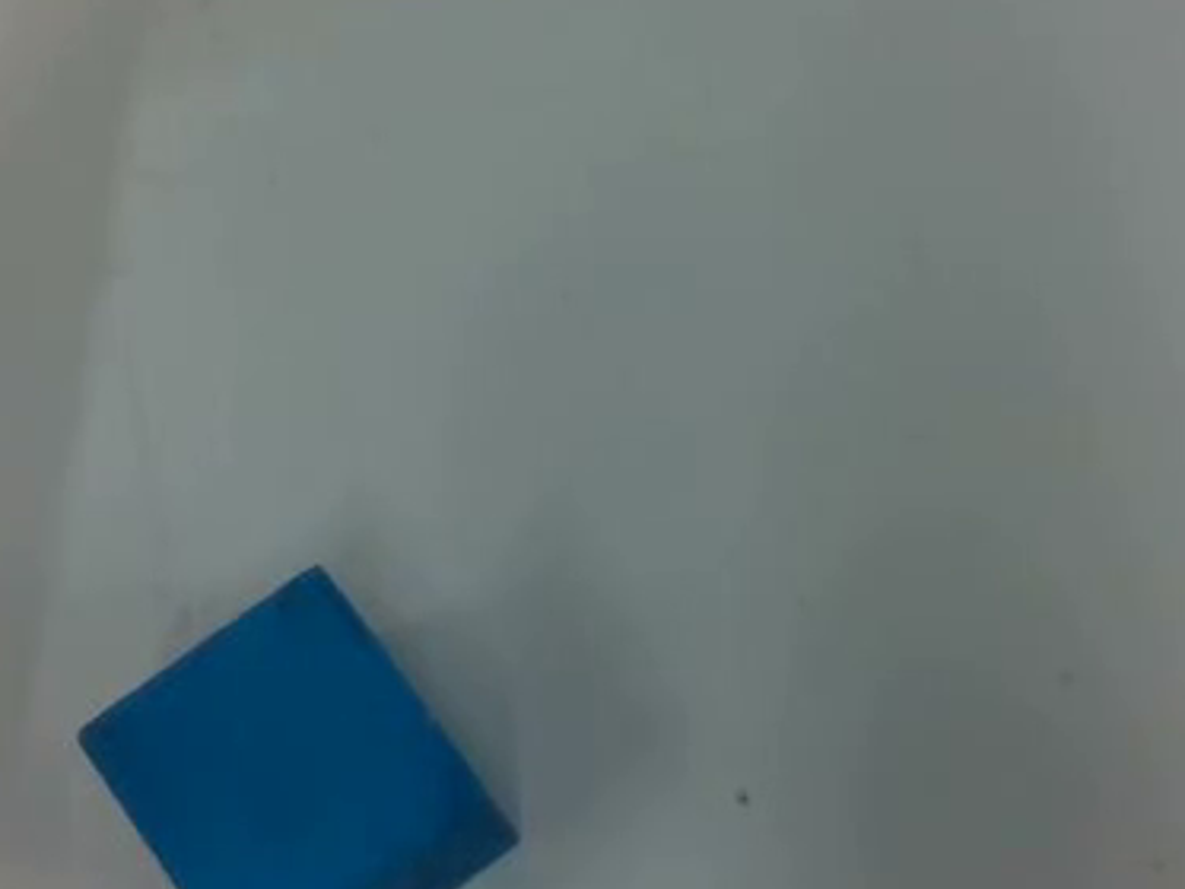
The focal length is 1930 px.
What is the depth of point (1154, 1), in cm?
39.5
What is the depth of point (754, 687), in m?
0.359
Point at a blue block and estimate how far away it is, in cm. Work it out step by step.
Location: (300, 795)
Edge pixels: (174, 877), (420, 703)
Span in pixels = √((420 − 174)² + (877 − 703)²) = 301 px
True span ≈ 4.7 cm
Depth = focal length × true span / span in pixels = 1930 × 4.7 / 301 = 30.1 cm
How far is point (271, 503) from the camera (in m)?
0.376
